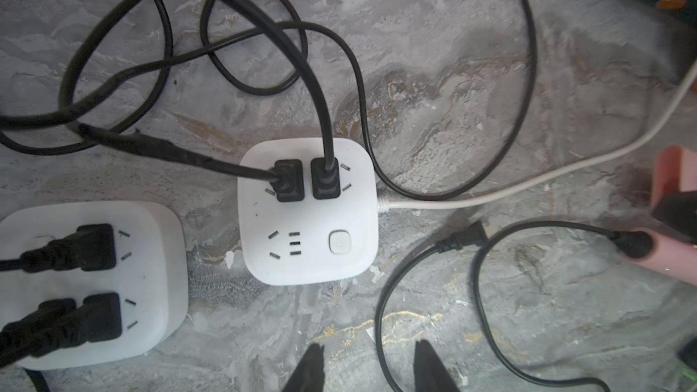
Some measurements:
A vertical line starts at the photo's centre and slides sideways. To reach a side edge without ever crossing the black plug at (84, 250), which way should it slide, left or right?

right

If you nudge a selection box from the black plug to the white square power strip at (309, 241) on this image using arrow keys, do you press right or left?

right

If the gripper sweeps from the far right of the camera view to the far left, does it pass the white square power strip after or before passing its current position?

after

